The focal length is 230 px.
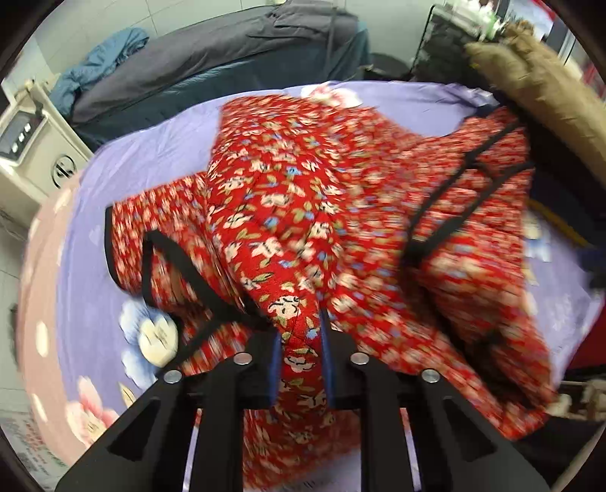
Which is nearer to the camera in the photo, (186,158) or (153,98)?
(186,158)

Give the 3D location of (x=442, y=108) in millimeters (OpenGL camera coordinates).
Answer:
(326, 354, -395)

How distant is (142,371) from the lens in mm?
207

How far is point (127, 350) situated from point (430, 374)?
32.2 centimetres

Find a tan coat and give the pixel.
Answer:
[537, 83]

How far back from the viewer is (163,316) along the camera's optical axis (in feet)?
0.762

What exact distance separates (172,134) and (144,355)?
40.5 centimetres

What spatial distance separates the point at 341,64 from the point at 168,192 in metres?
0.856

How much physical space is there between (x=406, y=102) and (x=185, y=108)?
884mm

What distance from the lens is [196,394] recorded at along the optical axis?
6.1 centimetres

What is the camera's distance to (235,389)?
0.061m

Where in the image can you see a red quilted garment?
(303, 212)

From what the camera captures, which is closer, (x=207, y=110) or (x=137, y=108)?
(x=207, y=110)

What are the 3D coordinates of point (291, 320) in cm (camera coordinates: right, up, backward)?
(-0.6, -2.9, -10.4)

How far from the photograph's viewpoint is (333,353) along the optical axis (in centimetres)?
8.2

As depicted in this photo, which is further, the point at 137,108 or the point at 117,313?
the point at 137,108

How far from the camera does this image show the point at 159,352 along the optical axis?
0.217 meters

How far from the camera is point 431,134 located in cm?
36.3

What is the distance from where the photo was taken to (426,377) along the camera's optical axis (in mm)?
62
